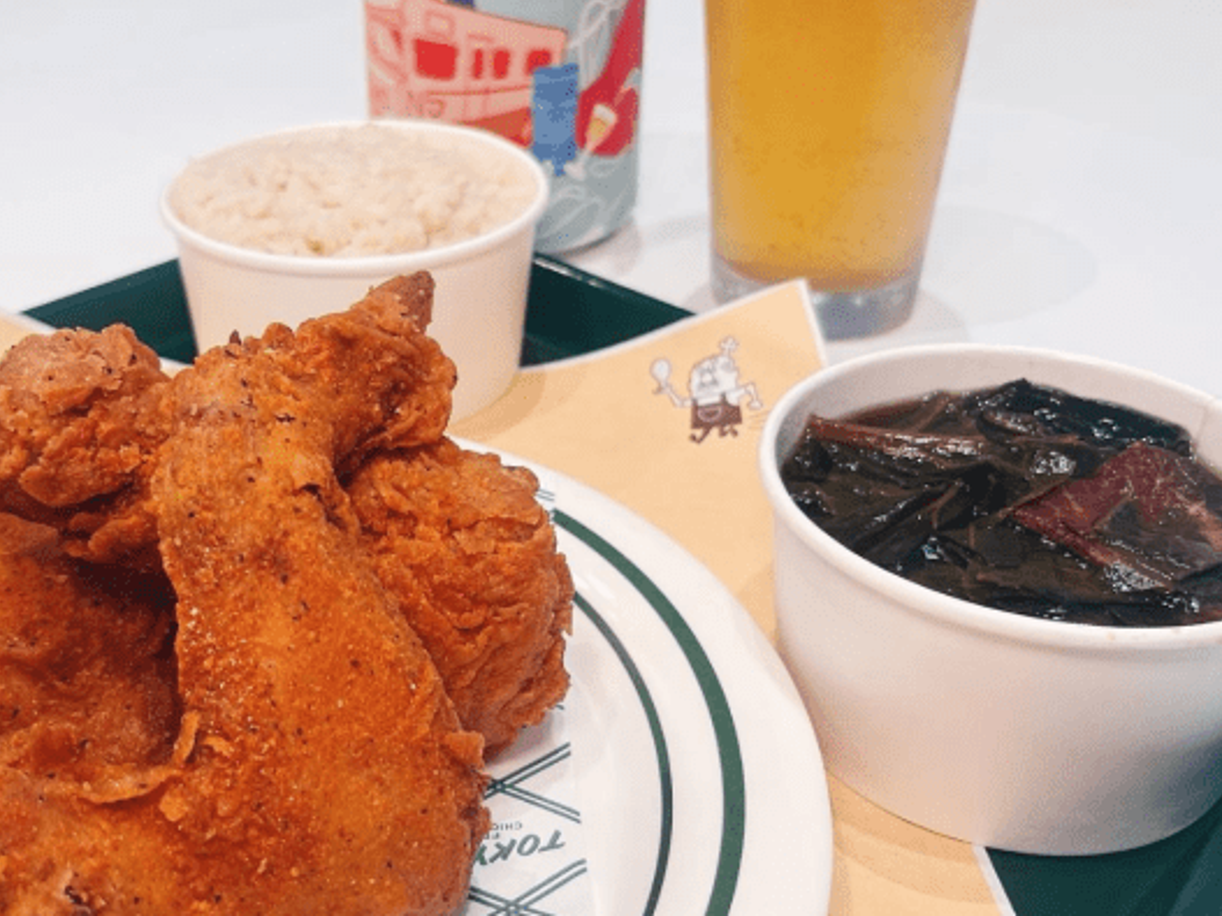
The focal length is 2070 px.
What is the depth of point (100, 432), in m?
0.355
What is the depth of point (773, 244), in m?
0.510
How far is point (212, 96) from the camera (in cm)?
67.3
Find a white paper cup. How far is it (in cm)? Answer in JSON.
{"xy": [346, 279], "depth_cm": 45.5}
